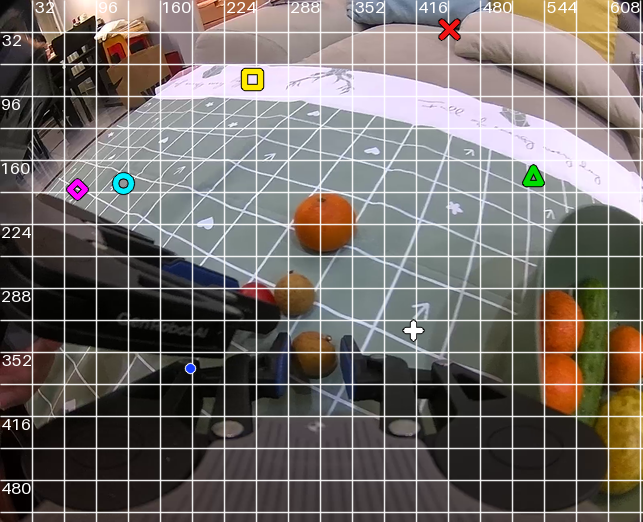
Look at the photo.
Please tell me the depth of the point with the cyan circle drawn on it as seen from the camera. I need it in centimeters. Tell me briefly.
About 31.8 cm from the camera.
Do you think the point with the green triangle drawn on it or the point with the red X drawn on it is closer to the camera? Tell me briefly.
The point with the green triangle drawn on it is in front.
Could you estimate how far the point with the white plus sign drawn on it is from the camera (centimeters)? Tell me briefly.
The depth is 18.4 cm.
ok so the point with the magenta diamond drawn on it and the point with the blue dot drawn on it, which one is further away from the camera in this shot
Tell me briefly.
The point with the magenta diamond drawn on it is further.
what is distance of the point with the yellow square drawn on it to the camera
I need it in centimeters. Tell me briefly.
It's roughly 44.1 cm from the lens.
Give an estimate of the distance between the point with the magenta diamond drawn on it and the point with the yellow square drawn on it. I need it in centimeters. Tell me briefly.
I'd say 34.4 cm.
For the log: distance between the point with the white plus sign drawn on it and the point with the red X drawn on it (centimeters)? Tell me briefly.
Just about 85.9 cm.
